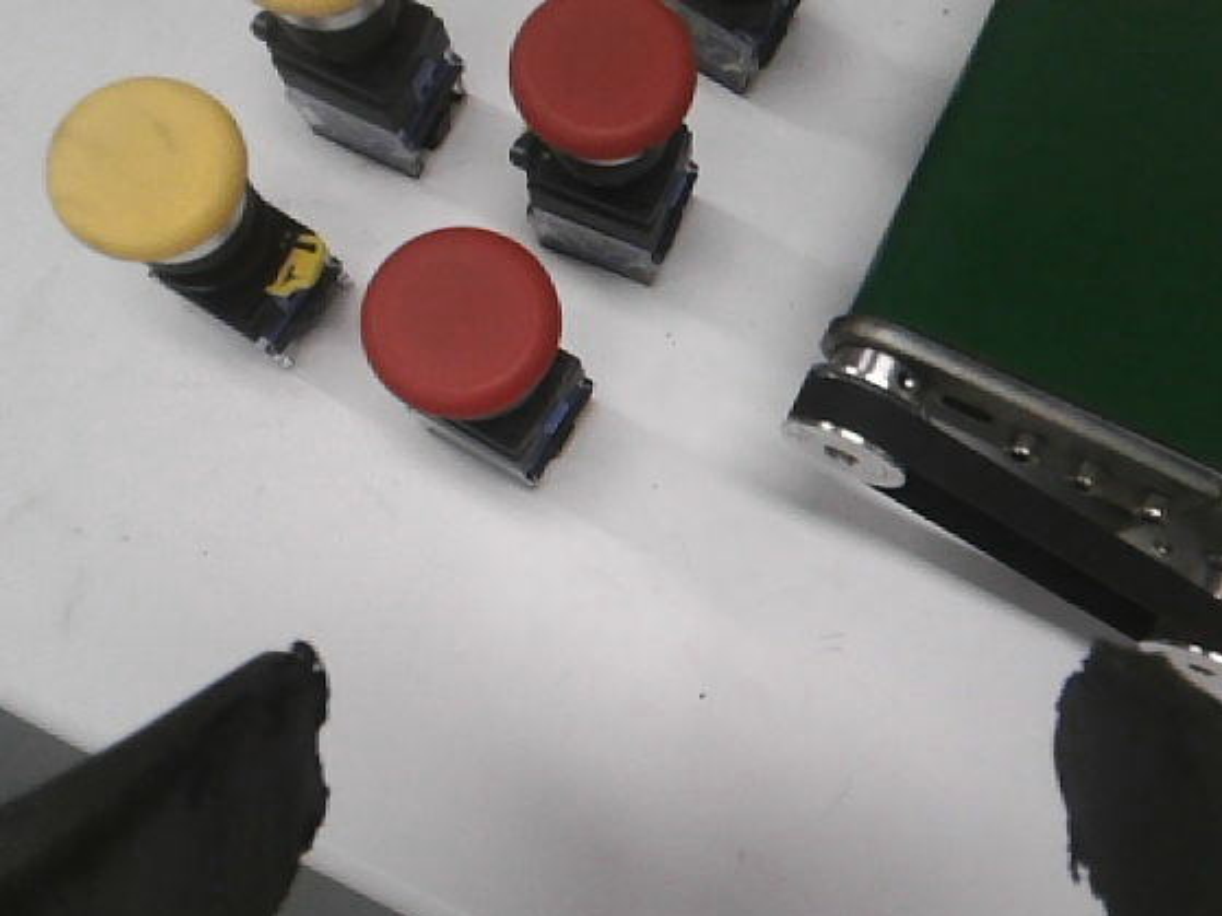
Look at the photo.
object width the red button located at (460, 318) (cm)	3.8
range the yellow button located at (147, 154) to the red button located at (460, 318) (cm)	6.9
the red button located at (460, 318) range from camera (cm)	20.5
